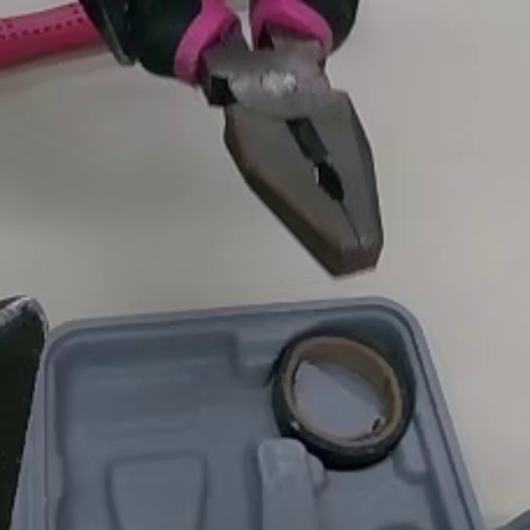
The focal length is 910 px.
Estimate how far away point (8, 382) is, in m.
0.091
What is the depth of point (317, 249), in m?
0.174
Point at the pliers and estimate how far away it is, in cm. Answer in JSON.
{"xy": [294, 133], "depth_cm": 18.1}
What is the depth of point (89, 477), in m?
0.256
